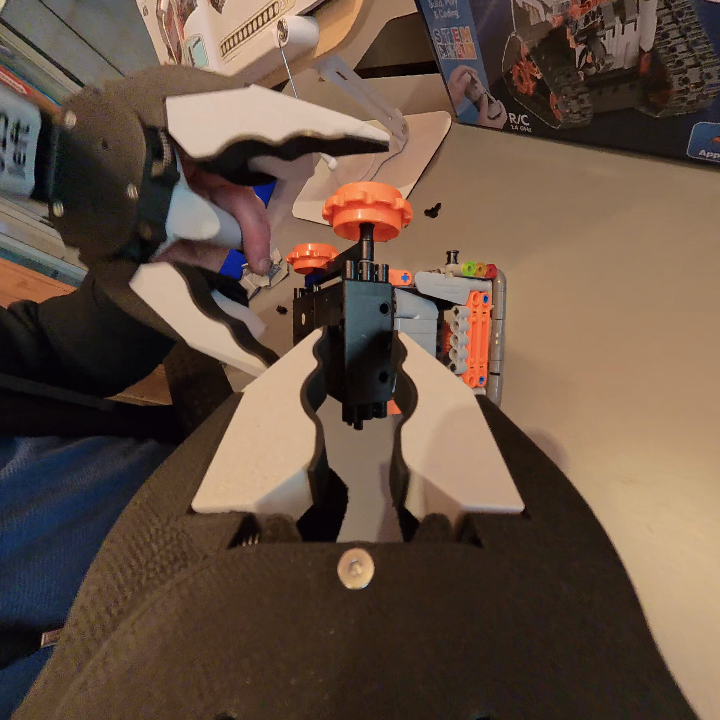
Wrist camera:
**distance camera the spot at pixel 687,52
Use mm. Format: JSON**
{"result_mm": 157}

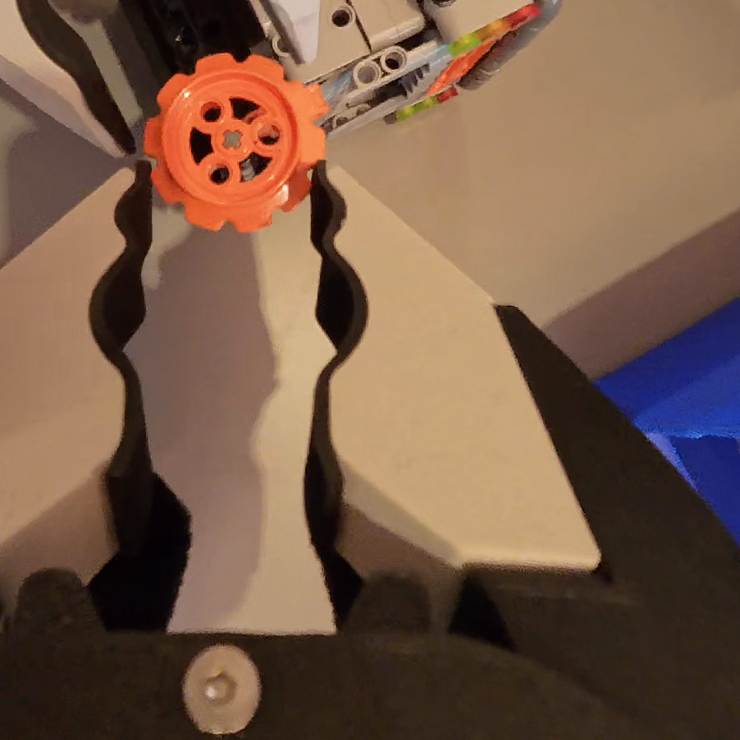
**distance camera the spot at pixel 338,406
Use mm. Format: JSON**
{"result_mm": 81}

